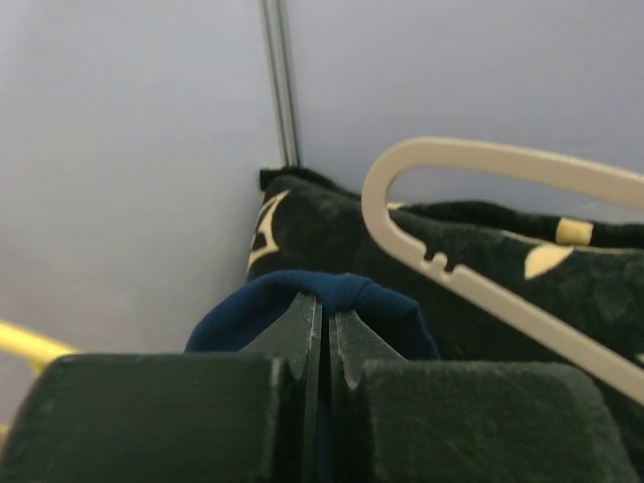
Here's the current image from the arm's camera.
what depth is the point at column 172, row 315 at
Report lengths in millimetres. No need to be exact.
610 mm.
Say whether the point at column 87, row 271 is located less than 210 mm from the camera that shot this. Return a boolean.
False
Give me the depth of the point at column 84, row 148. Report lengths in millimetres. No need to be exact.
457 mm.
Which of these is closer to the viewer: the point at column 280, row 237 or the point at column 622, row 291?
The point at column 622, row 291.
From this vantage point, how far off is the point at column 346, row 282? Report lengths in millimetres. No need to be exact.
123 mm.
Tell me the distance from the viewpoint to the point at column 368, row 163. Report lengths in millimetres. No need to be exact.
636 mm.
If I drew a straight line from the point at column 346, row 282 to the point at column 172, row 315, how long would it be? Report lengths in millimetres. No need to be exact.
555 mm.
